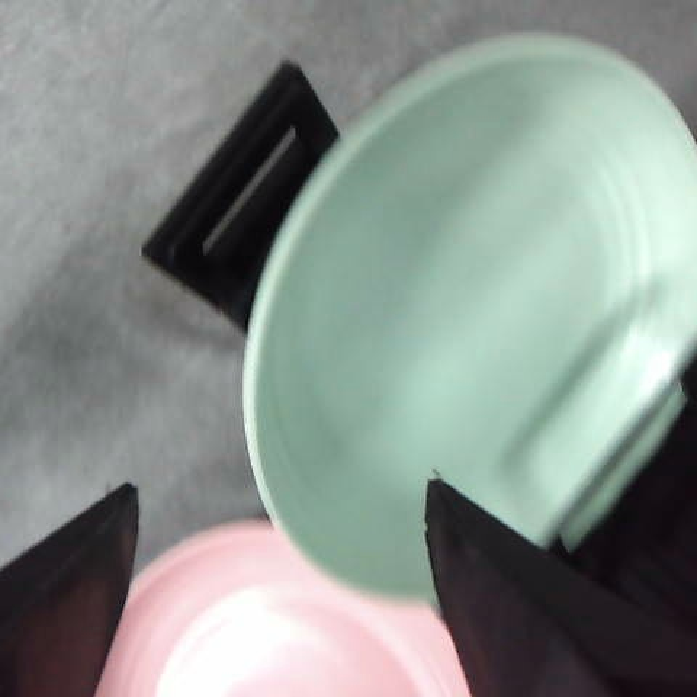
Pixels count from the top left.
For horizontal centring in the image, the green plate at pixel (485, 291) has to move to the left.
best vertical move in the frame to get closer to the pink plate at pixel (267, 626): down
If the pink plate at pixel (267, 626) were picked up and set down at the green plate at pixel (485, 291), it would have traveled across the image to the right.
In image terms, the vertical direction the green plate at pixel (485, 291) must move to reach the pink plate at pixel (267, 626) is down.
